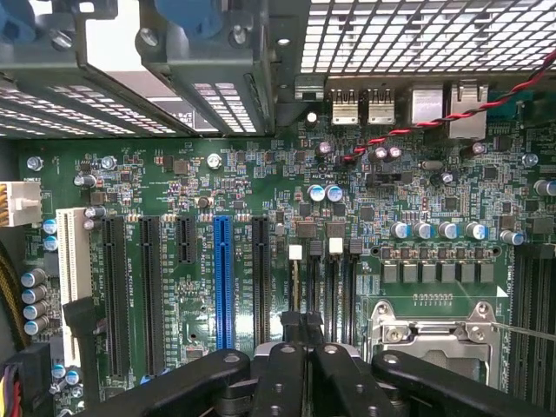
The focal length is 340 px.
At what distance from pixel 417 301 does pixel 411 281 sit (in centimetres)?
1.6

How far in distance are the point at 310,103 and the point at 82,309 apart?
6.30 inches

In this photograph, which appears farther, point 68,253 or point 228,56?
point 68,253

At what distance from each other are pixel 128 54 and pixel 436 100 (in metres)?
0.13

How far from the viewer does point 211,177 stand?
0.618ft

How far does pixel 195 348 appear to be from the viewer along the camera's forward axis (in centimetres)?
19.6

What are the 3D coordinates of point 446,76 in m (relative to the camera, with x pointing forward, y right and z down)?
(0.147, 0.074, -0.059)

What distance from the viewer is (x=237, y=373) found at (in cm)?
9.3

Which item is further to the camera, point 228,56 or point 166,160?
point 166,160

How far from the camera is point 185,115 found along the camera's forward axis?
0.14m

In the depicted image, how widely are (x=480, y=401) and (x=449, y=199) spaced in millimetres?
127

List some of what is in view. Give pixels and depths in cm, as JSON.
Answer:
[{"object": "silver processor socket", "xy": [434, 334], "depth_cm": 18.8}]

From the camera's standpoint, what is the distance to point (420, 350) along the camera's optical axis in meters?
0.19

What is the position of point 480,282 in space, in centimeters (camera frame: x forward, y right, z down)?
(18.9, 11.4, 3.9)

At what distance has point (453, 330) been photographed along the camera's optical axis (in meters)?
0.19

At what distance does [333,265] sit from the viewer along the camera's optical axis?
0.19m

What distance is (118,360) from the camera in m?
0.19

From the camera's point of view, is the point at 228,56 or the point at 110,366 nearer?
the point at 228,56
